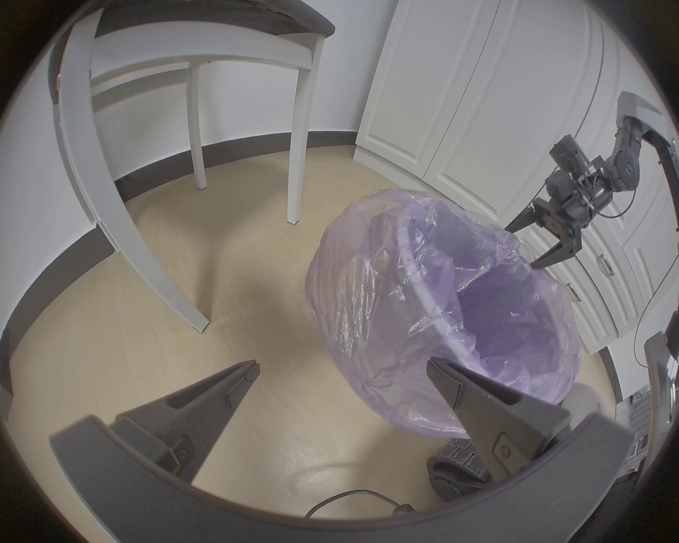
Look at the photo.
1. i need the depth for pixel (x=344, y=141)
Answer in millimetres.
1001 millimetres
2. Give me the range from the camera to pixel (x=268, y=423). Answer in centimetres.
21.2 centimetres
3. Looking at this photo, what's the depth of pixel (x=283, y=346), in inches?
11.4 inches
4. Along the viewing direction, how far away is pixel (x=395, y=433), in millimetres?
233 millimetres
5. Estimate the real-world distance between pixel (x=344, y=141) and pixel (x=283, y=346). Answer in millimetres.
1194 millimetres
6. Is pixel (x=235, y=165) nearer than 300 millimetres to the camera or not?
No
